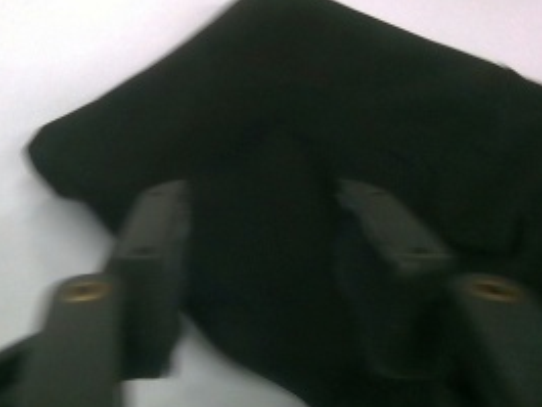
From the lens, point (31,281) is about 11.6 cm away.
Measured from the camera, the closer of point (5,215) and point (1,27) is point (5,215).
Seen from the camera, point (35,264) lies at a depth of 11.2 cm.
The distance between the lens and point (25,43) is 15.9 cm.
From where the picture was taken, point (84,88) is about 15.9 cm away.
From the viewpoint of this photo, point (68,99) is 15.4 cm away.
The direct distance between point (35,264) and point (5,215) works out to 2.3 cm.
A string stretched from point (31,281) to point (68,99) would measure 7.1 cm.
